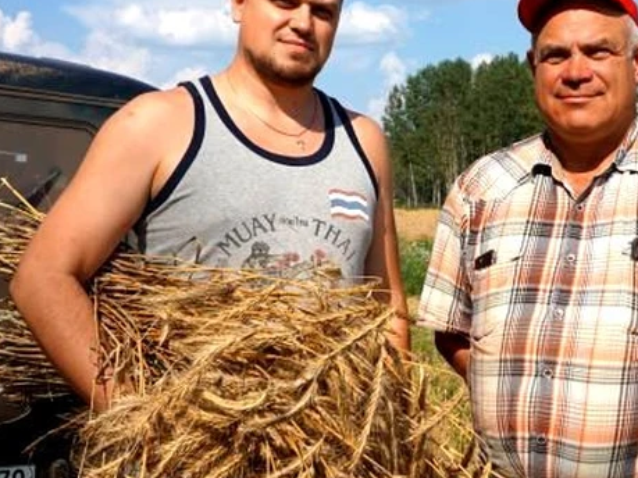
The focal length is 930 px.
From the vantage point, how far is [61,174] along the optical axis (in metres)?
3.92

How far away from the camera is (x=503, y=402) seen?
7.35ft

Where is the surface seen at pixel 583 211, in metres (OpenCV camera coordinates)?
(0.65, -0.07, 2.26)

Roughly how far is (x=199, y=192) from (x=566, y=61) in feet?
3.09

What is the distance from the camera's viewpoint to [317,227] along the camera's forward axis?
2.18 m

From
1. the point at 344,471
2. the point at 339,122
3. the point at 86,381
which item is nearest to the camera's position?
the point at 344,471

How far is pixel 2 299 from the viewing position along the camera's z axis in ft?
9.65

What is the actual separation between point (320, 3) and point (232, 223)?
562 millimetres

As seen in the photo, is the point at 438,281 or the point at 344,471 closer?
the point at 344,471

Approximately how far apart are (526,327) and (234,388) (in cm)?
87

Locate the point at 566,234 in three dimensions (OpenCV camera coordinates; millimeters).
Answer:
(608, -12, 2265)

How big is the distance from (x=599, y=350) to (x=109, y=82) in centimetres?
277

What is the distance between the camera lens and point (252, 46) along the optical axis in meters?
2.22

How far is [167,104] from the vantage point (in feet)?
7.04

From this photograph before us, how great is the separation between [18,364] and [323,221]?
1159 millimetres

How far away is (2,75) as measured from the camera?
12.8 ft

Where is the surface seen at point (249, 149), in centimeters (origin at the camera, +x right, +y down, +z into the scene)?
(-16, -21, 217)

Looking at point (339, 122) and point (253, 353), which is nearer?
point (253, 353)

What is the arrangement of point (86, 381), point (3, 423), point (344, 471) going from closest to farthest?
point (344, 471), point (86, 381), point (3, 423)

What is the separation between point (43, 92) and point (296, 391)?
2.75 meters

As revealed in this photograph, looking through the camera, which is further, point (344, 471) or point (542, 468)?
point (542, 468)

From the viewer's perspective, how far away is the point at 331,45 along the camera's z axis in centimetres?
226

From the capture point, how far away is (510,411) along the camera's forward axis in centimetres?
222
